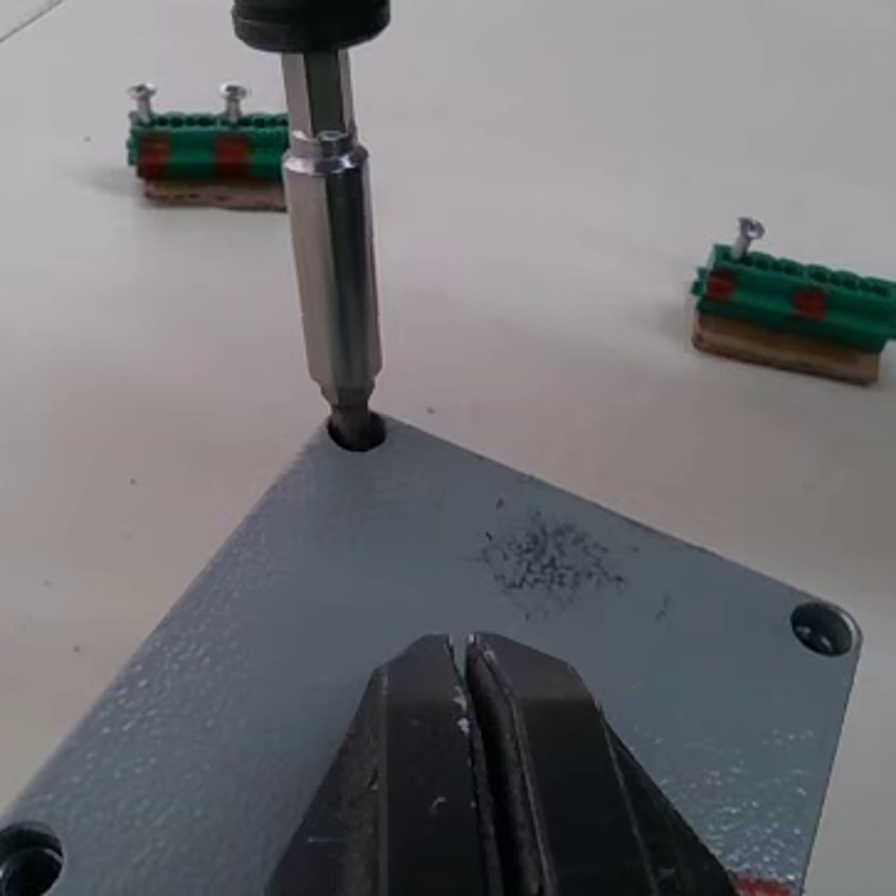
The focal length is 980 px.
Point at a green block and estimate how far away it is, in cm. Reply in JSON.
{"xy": [852, 309], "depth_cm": 22.3}
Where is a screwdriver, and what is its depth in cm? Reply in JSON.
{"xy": [309, 35], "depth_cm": 8.5}
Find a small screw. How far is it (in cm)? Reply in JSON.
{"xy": [749, 228], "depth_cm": 22.0}
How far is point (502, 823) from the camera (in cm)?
7.3
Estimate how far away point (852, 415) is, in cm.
22.3
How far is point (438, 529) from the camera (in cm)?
12.0
